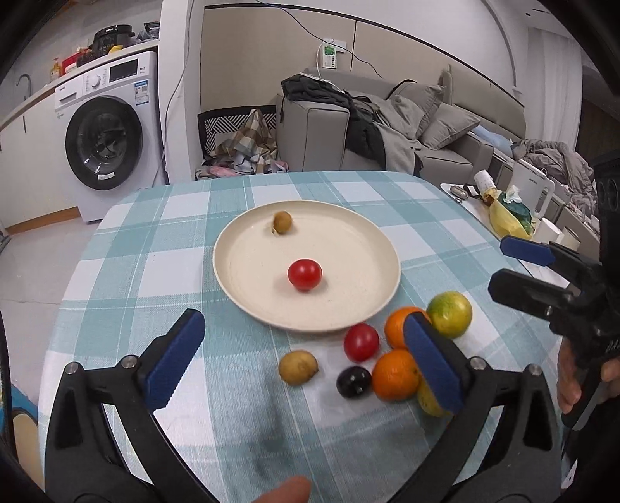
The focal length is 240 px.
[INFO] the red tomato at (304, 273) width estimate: 3.0 cm
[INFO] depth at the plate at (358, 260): 27.1 cm
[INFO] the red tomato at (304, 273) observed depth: 21.4 cm
